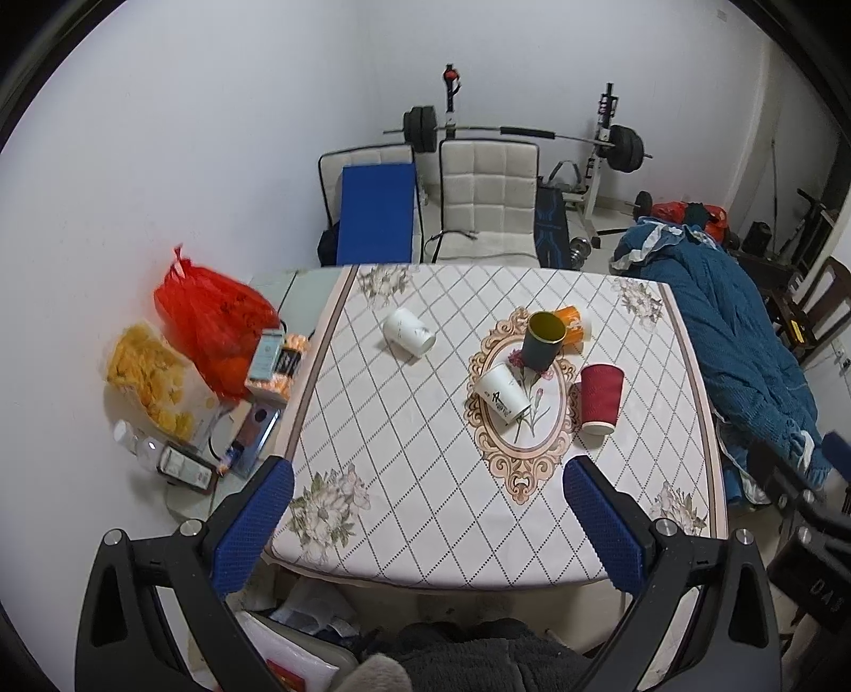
Prompt: If the hand sits mid-frame, which side of it, left or right, has less room to spare because of the red bag at (208, 314)?
Response: left

Prompt: If the arm reached for the image centre instead of the red bag at (208, 314), which way would it be off from the red bag at (208, 314), right or left?
Response: right

